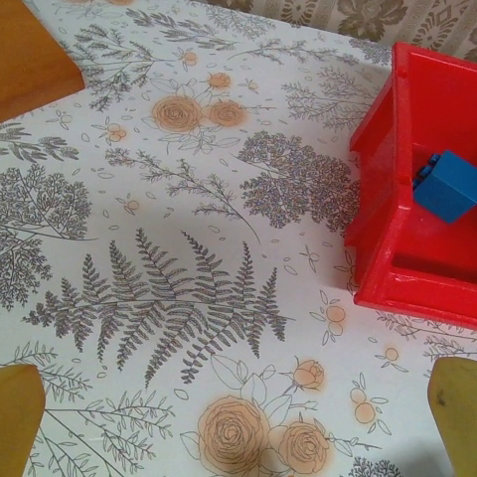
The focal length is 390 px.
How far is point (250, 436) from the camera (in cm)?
21.6
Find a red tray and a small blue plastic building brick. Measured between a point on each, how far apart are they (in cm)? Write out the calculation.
Red tray: pixel (468, 272), depth ≈ 28.1 cm
Small blue plastic building brick: pixel (448, 186), depth ≈ 27.8 cm
Offset in the image plane ≈ 6.5 cm
Depth offset = 28.1 − 27.8 = 0.3 cm
Distance = √(offset in the image plane² + depth offset²) = √(6.5² + 0.3²) = 6.5 cm
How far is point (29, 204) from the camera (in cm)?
26.2
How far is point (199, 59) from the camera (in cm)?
35.0
